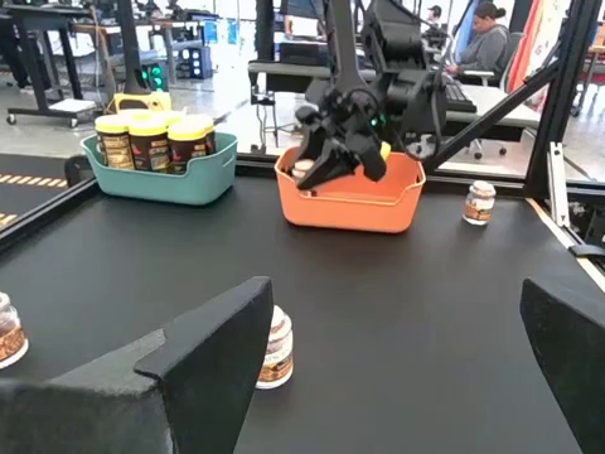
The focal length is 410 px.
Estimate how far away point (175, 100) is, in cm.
384.8
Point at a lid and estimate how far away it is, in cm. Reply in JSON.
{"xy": [110, 124], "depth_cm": 57.9}
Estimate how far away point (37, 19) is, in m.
3.315
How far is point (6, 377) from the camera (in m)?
0.316
